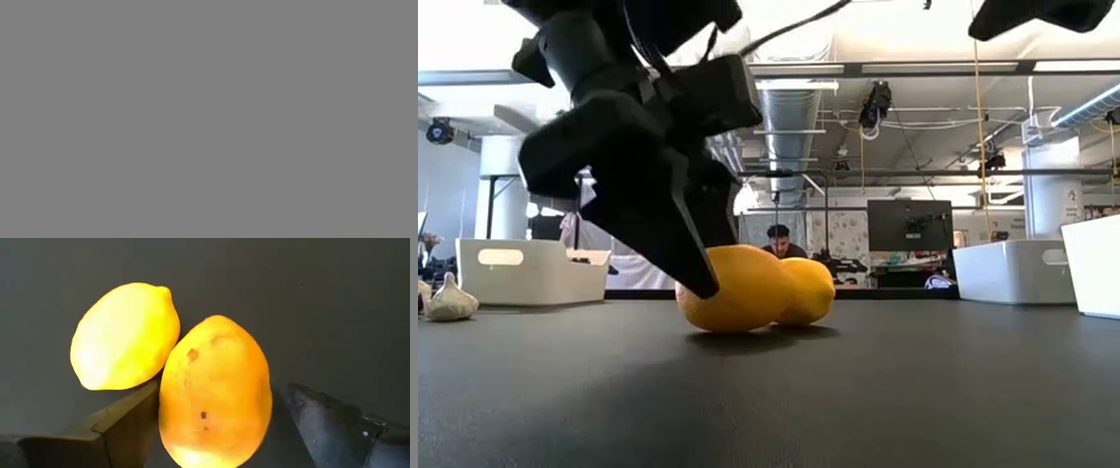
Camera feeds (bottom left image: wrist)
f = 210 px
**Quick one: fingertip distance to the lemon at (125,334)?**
Close to 2.3 in.

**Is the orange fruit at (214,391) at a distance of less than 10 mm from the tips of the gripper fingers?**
no

